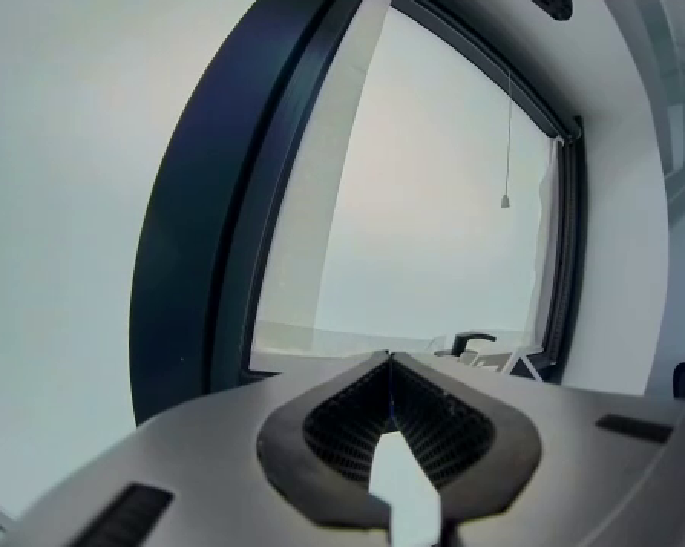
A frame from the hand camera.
[request] Could you estimate how far the surface at 215,80 is from the camera?
[reply] 0.180 m
[request] How far is the surface at 471,262 to the surface at 304,101?
[reply] 0.434 m
[request] I want to know how far the surface at 180,190 is from the surface at 299,189.
[reply] 0.170 m
[request] Determine the distance from the surface at 570,51 to the surface at 215,80.
[reply] 0.817 m
[request] Need to know the nearer one: the surface at 471,262 or the surface at 299,189.
[reply] the surface at 299,189
[request] How far off is the surface at 570,51 from whoever took this picture?
[reply] 0.243 m
